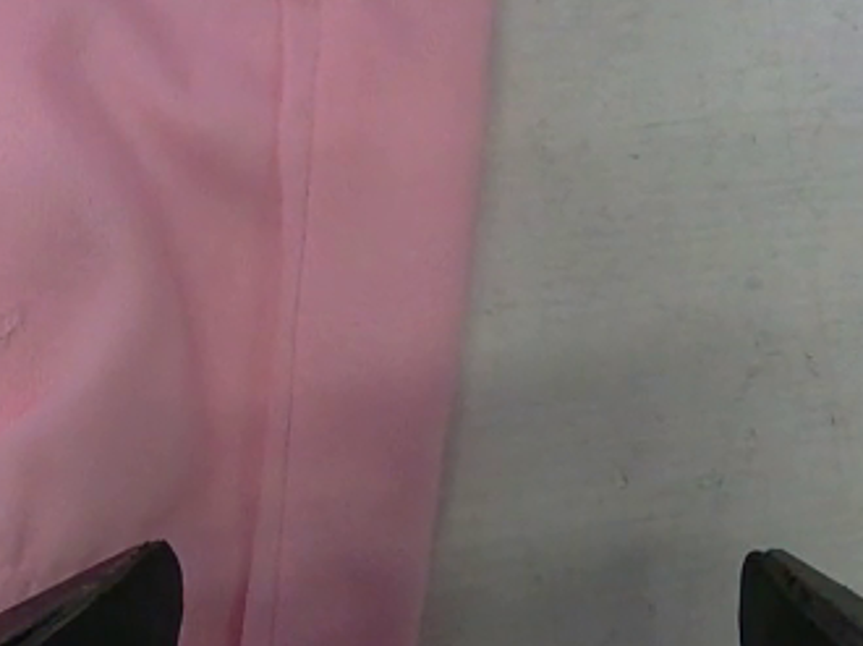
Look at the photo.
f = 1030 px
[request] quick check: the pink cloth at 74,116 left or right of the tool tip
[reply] left
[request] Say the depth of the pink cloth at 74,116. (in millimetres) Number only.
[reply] 173
